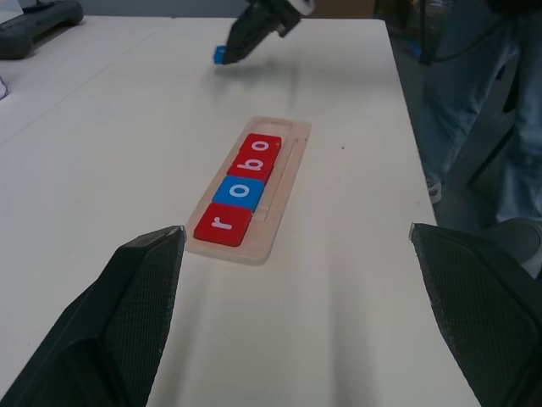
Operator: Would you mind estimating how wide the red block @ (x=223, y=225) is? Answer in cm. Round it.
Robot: Close to 4 centimetres.
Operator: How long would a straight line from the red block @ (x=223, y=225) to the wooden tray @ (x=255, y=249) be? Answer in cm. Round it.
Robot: My estimate is 3 centimetres.
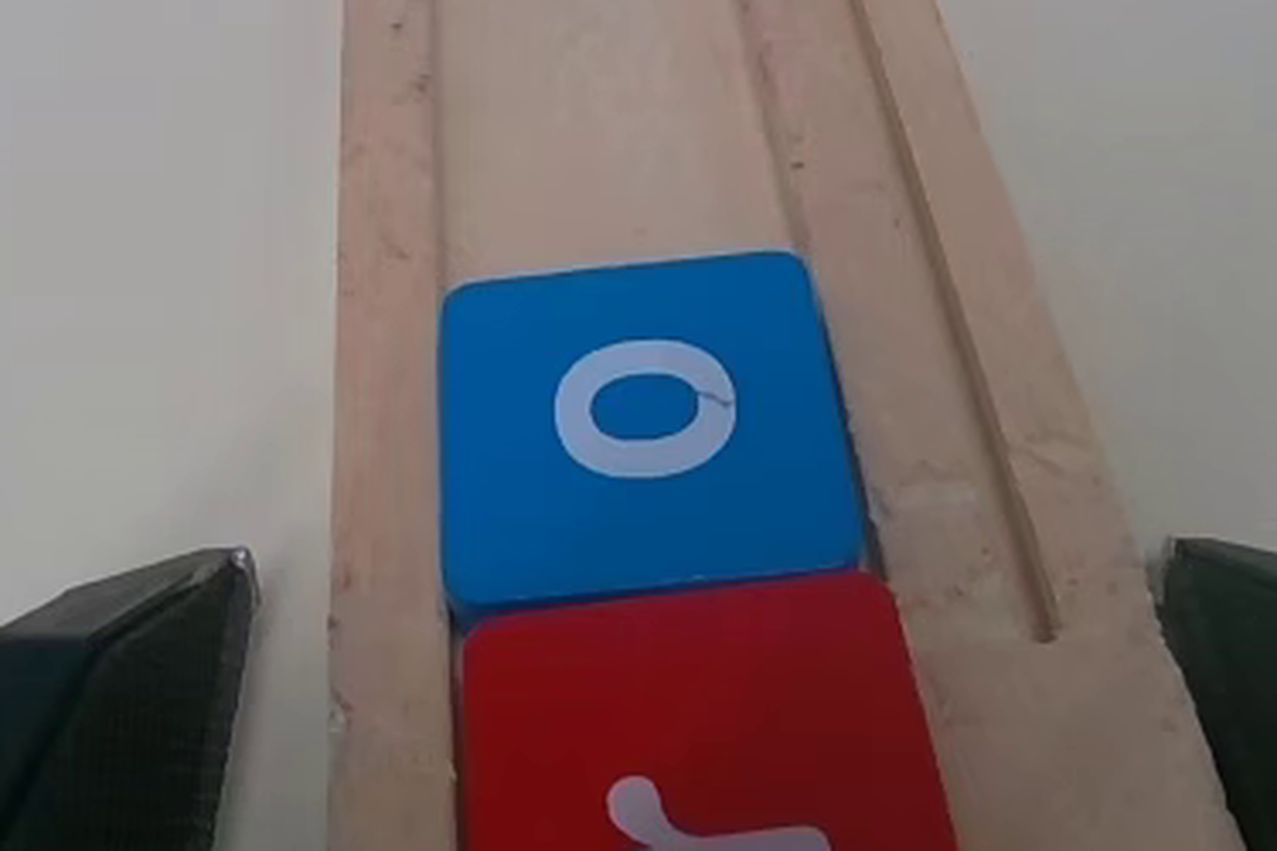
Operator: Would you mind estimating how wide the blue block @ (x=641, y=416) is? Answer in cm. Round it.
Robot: Close to 3 centimetres.
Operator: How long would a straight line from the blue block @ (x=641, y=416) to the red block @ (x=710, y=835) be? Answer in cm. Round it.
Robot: My estimate is 3 centimetres.
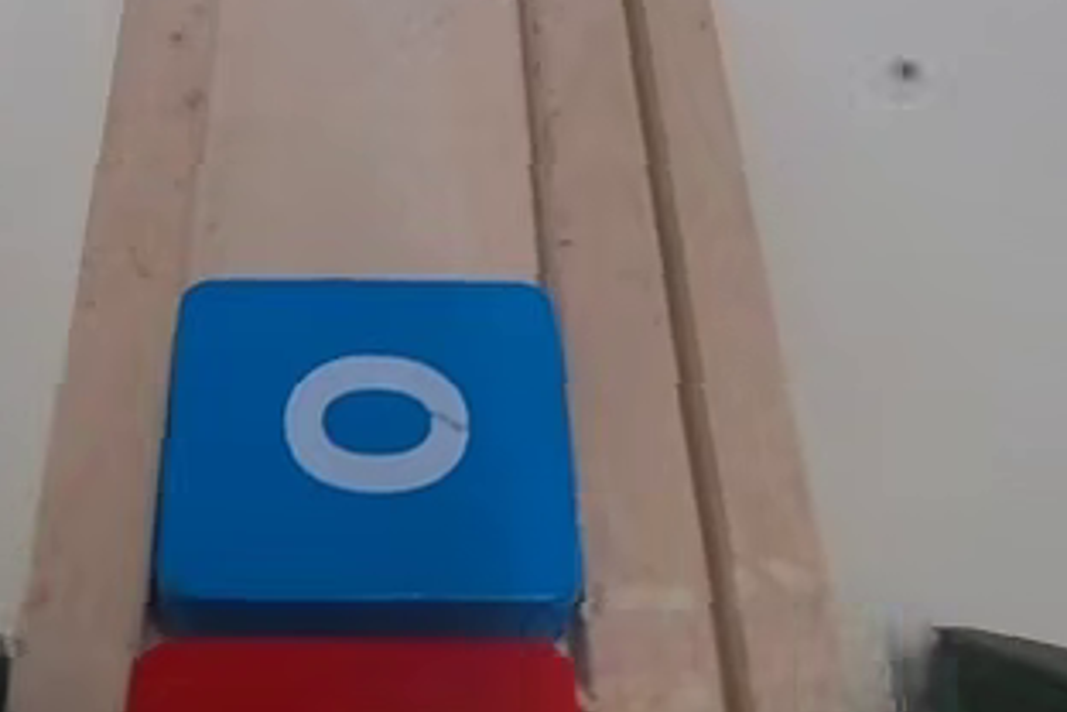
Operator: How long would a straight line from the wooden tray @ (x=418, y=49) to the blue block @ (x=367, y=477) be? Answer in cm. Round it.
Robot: My estimate is 5 centimetres.
